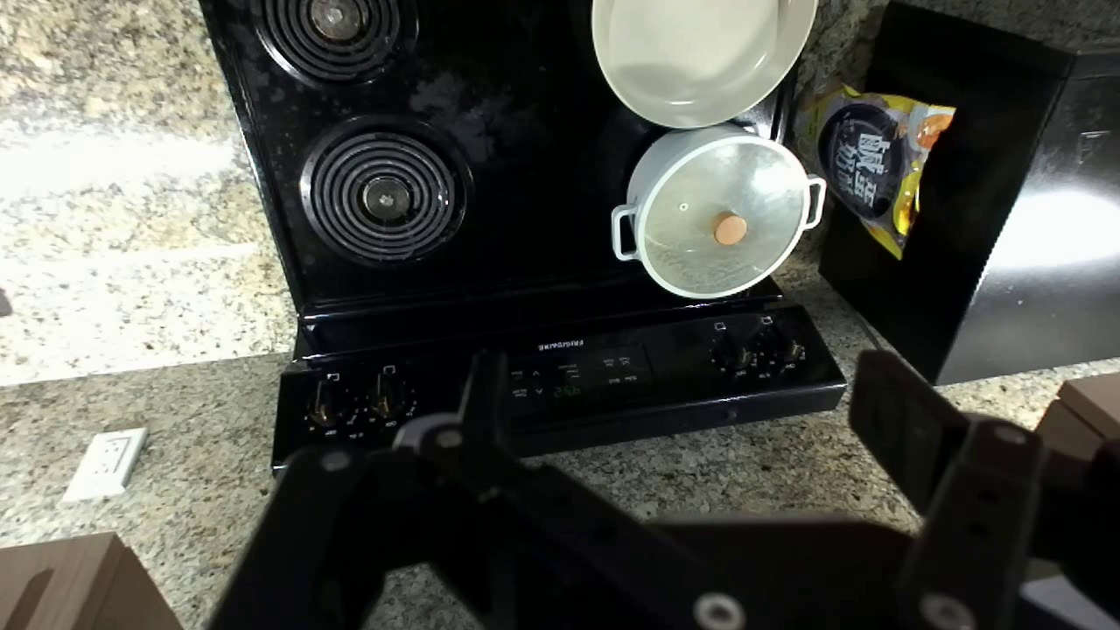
Q1. If a plate must go to the right of both the black appliance at (927, 288) and the black stove at (526, 175) in the image, which one must it go beside, the black appliance at (927, 288) or the black stove at (526, 175)?
1) the black appliance
2) the black stove
A1. 1

Q2. Which appears later when sweeping across the photo from left to right, the black stove at (526, 175) or the black appliance at (927, 288)?
1) the black stove
2) the black appliance
A2. 2

